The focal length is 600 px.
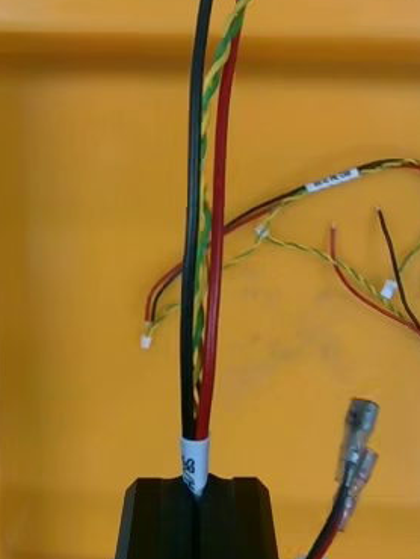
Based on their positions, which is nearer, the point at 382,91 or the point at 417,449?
the point at 382,91

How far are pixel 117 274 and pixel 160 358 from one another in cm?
4.8

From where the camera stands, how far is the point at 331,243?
11.02 inches

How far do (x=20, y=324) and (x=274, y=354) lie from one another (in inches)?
4.94

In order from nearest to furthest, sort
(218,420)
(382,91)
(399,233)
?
1. (382,91)
2. (399,233)
3. (218,420)

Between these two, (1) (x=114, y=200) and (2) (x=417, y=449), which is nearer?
(1) (x=114, y=200)

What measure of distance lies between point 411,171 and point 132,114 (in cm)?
13.0

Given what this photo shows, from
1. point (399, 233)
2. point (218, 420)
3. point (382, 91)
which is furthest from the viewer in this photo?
point (218, 420)

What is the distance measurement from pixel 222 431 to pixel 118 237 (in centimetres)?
11.3

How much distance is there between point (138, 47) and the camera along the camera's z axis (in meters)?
0.234

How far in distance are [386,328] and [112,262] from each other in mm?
135

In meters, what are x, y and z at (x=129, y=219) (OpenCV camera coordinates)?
(-0.038, -0.028, 0.278)

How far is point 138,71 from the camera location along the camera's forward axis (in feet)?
0.841

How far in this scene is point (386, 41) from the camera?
0.194m

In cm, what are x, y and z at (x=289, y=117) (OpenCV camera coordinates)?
(3.6, -7.3, 26.2)

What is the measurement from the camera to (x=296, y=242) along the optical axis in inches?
11.03

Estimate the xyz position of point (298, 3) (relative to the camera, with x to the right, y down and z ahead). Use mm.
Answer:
(30, -92, 189)

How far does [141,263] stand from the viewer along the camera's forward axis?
0.935 feet

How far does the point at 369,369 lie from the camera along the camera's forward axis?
11.85 inches

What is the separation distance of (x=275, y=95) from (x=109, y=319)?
0.435ft

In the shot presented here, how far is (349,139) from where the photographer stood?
265 millimetres

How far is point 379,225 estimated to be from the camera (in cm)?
27.7

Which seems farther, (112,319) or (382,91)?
(112,319)
